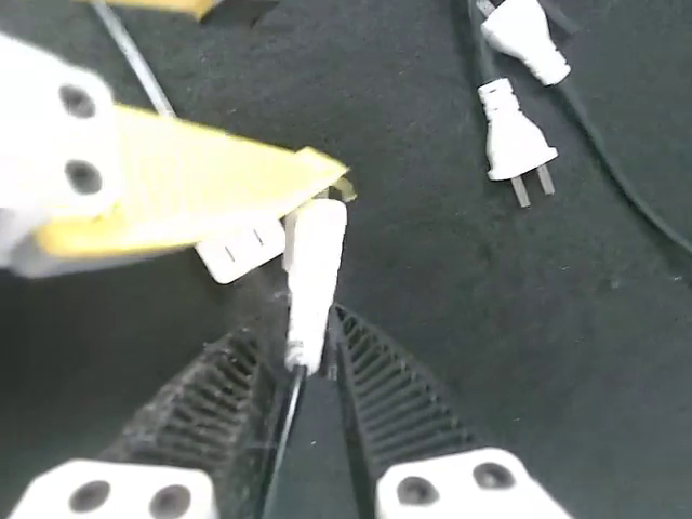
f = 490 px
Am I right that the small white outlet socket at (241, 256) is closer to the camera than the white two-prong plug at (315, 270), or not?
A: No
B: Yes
A
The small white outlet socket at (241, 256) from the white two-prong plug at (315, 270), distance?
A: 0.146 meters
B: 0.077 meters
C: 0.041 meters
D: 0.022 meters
B
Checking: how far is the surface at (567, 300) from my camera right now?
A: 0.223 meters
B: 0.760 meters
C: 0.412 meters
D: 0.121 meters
A
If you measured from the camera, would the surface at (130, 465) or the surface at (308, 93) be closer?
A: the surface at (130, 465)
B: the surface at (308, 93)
A
